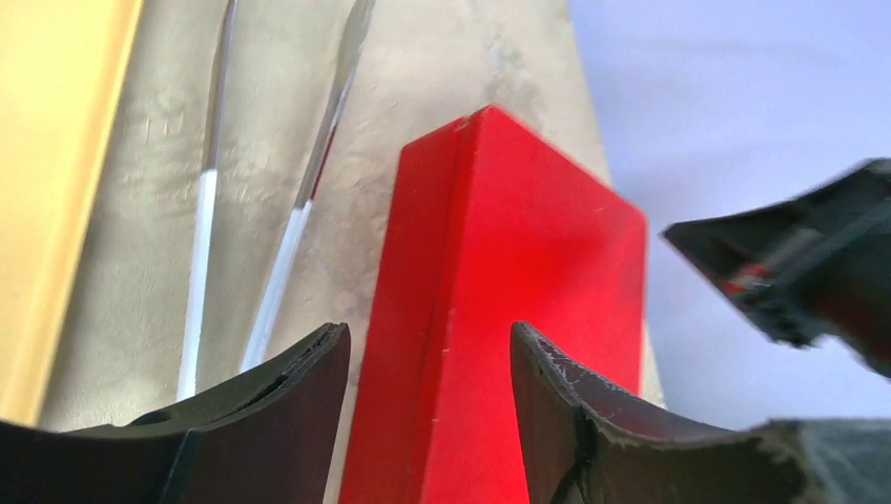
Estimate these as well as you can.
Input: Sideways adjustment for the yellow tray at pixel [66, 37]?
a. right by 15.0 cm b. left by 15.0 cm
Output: b.
